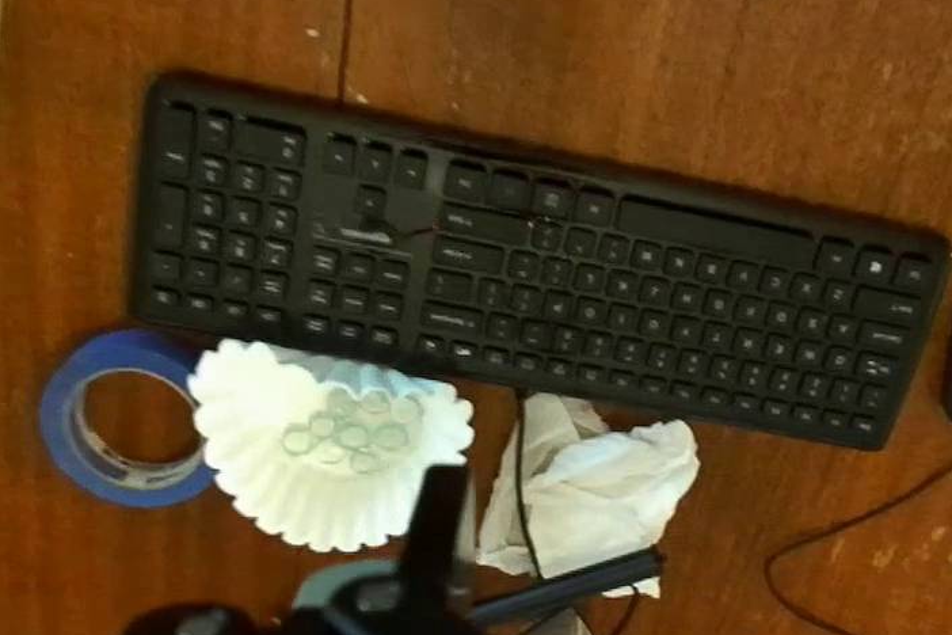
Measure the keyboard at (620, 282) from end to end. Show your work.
Real size ~ 44.7 cm
Opposite edges: (137, 194), (924, 339)
Size in the image = sqrt((924 - 137)**2 + (339 - 194)**2) = 800 px
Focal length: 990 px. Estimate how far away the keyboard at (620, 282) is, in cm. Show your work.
Distance = focal length * real size / size in the image = 990 * 44.7 / 800 = 55.3 cm
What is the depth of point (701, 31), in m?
0.518
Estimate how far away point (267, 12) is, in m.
0.506
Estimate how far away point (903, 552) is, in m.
0.674
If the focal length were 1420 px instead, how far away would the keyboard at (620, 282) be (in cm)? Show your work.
Distance = focal length * real size / size in the image = 1420 * 44.7 / 800 = 79.3 cm
